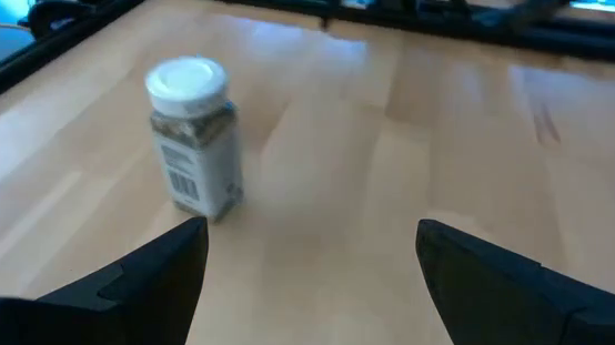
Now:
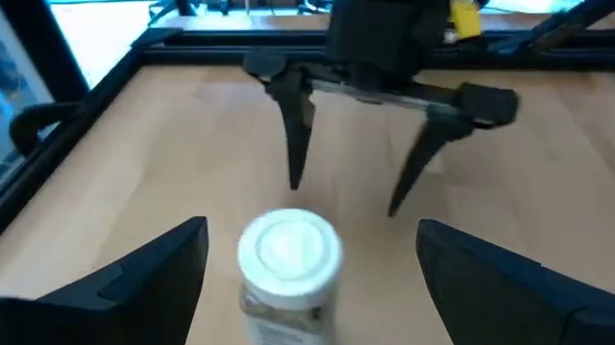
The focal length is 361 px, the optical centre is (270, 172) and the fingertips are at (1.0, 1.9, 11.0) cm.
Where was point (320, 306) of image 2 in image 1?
[205, 117]
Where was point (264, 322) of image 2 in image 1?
[165, 140]
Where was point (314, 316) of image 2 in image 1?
[199, 129]
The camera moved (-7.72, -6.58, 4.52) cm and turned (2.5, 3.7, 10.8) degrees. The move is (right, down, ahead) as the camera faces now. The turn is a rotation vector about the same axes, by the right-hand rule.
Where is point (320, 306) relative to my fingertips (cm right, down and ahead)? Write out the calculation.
Same point in image 1: (205, 117)
Lens distortion: small
With the camera's turn undone = (205, 117) rotated by (-2.5, -3.7, -10.8) degrees = (173, 148)
Shift in y = 148 - 306 = -158 px
Pixels from centre = 148 - 172 = -24 px
Depth = (focal length * move down - pixels from centre * move ahead) / shift = (361 * (-6.58) - (-24) * 4.52) / (-158) = (-2375.38 - (-108.48)) / (-158) = -2266.9 / (-158) = 14.3 cm
Right of the camera = (x - centre x) * depth / focal length = (320 - 270) * 14.3 / 361 = 2.0 cm
Down from the camera = (y - centre y) * depth / focal length = (306 - 172) * 14.3 / 361 = 5.3 cm
Offset = (right, down, depth) - fingertips = (2.0, 5.3, 14.3) - (1.0, 1.9, 11.0) = (1.0, 3.4, 3.3) cm
Between the fingers? no
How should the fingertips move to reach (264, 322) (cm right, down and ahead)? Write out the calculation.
Same point in image 1: (165, 140)
Lens distortion: small
With the camera's turn undone = (165, 140) rotated by (-2.5, -3.7, -10.8) degrees = (137, 178)
Shift in y = 178 - 322 = -144 px
Pixels from centre = 178 - 172 = 6 px
Depth = (focal length * move down - pixels from centre * move ahead) / shift = (361 * (-6.58) - 6 * 4.52) / (-144) = (-2375.38 - 27.12) / (-144) = -2402.5 / (-144) = 16.7 cm
Right of the camera = (x - centre x) * depth / focal length = (264 - 270) * 16.7 / 361 = -0.3 cm
Down from the camera = (y - centre y) * depth / focal length = (322 - 172) * 16.7 / 361 = 6.9 cm
Offset = (right, down, depth) - fingertips = (-0.3, 6.9, 16.7) - (1.0, 1.9, 11.0) = (-1.3, 5.0, 5.7) cm
Between the fingers? no
